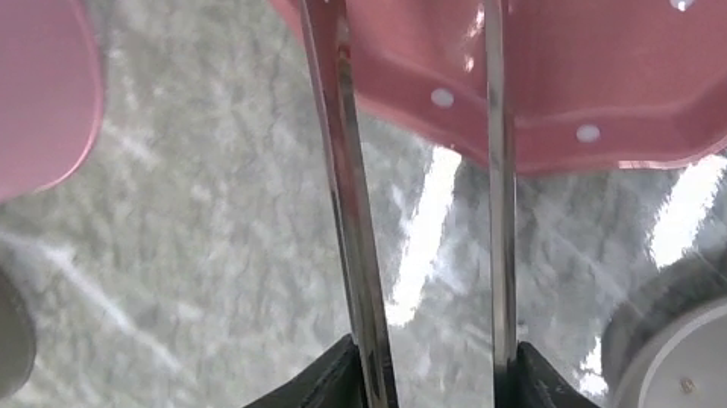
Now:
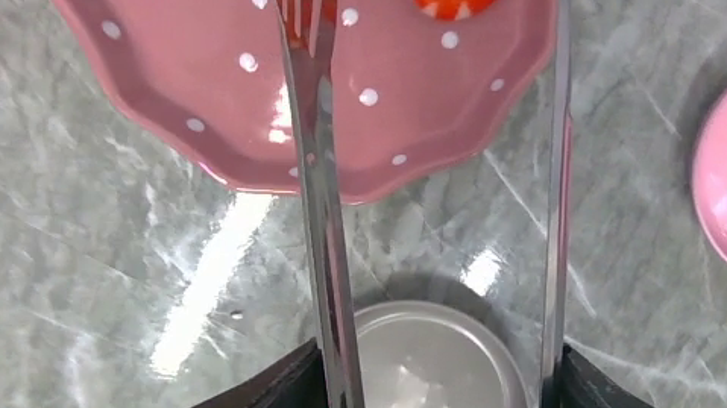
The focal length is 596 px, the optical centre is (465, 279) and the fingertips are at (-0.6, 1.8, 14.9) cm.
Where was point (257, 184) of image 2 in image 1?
[532, 160]
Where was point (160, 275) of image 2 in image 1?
[424, 292]
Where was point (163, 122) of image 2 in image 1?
[397, 101]
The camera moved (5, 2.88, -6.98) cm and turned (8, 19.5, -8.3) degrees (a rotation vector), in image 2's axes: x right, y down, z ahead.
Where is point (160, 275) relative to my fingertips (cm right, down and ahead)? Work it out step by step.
In image 1: (424, 292)
Lens distortion: small
Corrected for the turn = (424, 292) rotated by (-8, -19.5, 8.3) degrees = (197, 359)
Shift in y = 359 - 275 = 84 px
Pixels from centre = 359 - 279 = 80 px
Depth = (focal length * move down - pixels from centre * move ahead) / shift = (596 * 2.88 - 80 * (-6.98)) / 84 = (1716.48 - (-558.4)) / 84 = 2274.88 / 84 = 27.1 cm
Right of the camera = (x - centre x) * depth / focal length = (160 - 465) * 27.1 / 596 = -13.9 cm
Down from the camera = (y - centre y) * depth / focal length = (275 - 279) * 27.1 / 596 = -0.2 cm
Offset = (right, down, depth) - fingertips = (-13.9, -0.2, 27.1) - (-0.6, 1.8, 14.9) = (-13.3, -2.0, 12.2) cm
Between the fingers? no
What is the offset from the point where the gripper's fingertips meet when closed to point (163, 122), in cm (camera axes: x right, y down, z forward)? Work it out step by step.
In image 1: (397, 101)
Lens distortion: too large to triangulate
Depth: about 23.2 cm
Right of the camera: about -11.9 cm
Down from the camera: about -6.2 cm
Offset = (right, down, depth) - fingertips = (-11.9, -6.2, 23.2) - (-0.6, 1.8, 14.9) = (-11.3, -8.0, 8.3) cm
Between the fingers? no
